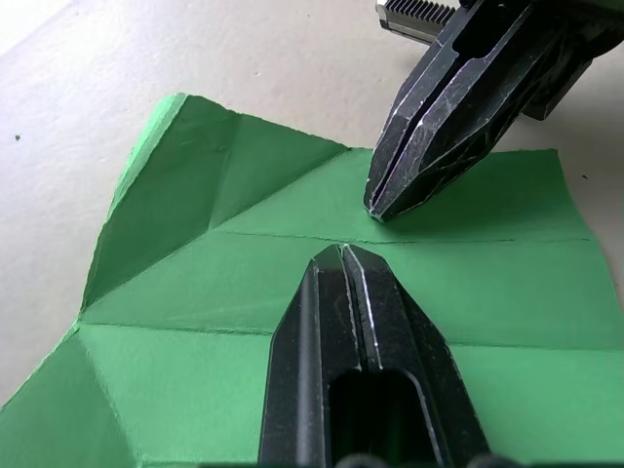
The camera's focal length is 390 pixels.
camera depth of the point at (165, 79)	16.5 cm.
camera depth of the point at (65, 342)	9.4 cm.
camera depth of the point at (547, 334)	9.5 cm.
